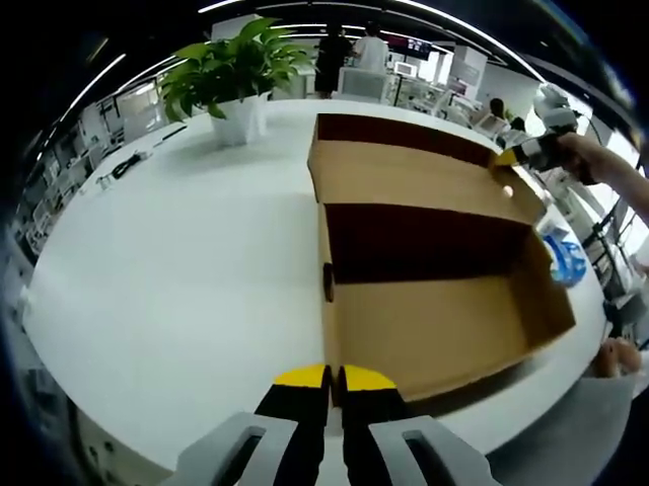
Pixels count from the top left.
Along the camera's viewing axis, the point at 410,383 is 16.2 cm out.
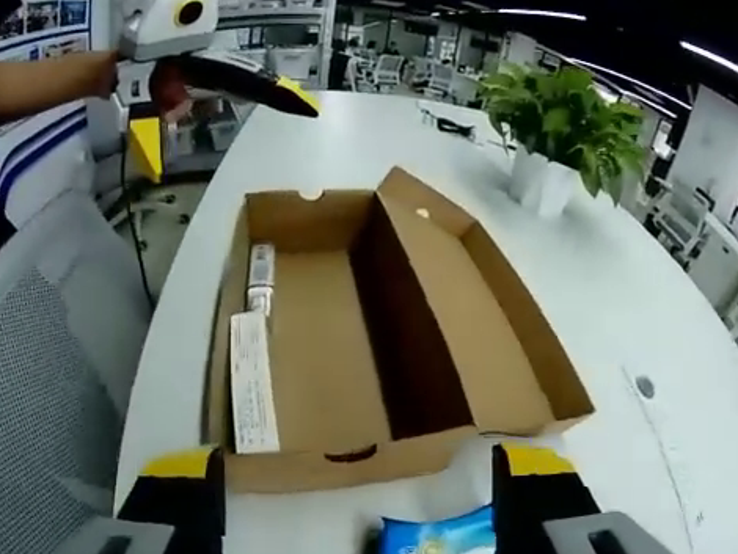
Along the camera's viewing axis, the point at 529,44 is 474.7 cm out.
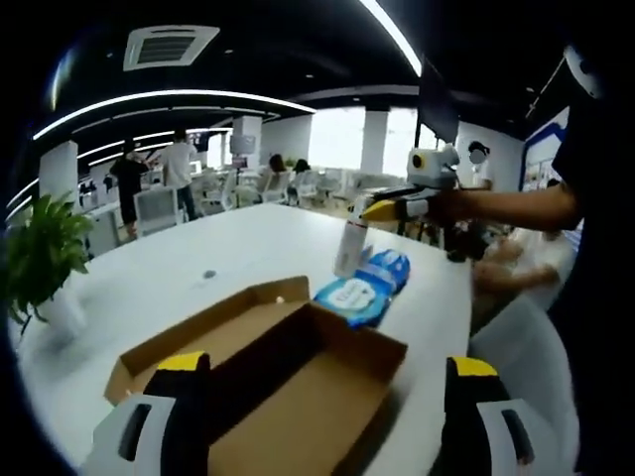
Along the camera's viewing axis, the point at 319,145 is 479.4 cm out.
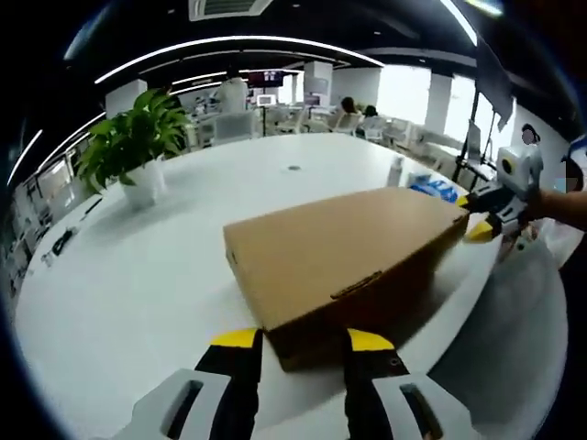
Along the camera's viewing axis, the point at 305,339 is 10.4 cm out.
